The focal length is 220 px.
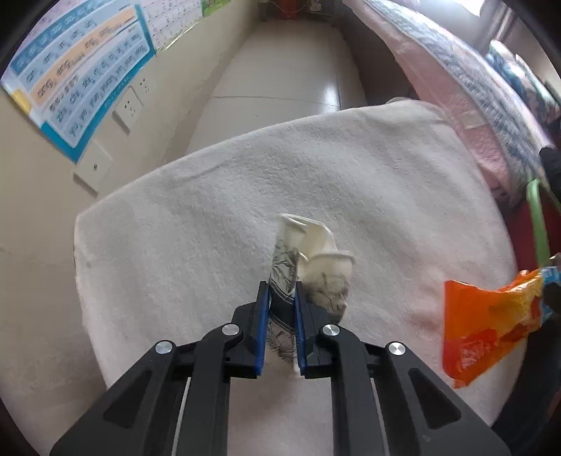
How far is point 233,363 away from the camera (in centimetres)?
6.5

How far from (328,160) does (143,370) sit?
0.205m

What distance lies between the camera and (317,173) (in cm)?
18.7

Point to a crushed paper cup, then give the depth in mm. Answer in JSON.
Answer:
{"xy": [308, 259], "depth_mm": 127}

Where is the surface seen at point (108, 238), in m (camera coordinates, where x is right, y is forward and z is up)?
(-0.168, 0.161, -0.002)

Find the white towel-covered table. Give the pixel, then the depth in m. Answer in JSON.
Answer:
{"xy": [210, 217], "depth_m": 0.172}

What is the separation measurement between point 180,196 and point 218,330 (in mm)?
139

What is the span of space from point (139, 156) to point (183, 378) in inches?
23.29

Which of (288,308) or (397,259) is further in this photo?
(397,259)

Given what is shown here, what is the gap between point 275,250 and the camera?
0.125m

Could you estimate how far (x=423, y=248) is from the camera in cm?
17.4

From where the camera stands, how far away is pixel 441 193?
0.630 ft

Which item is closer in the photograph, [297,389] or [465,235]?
[297,389]

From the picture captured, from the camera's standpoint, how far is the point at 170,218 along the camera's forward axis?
170 millimetres

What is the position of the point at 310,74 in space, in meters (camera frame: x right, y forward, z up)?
(0.151, 0.878, 0.837)

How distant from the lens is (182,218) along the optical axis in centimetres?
17.1

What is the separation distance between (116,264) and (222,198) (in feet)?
0.390

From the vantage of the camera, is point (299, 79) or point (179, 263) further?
point (299, 79)

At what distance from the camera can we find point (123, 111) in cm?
34.4
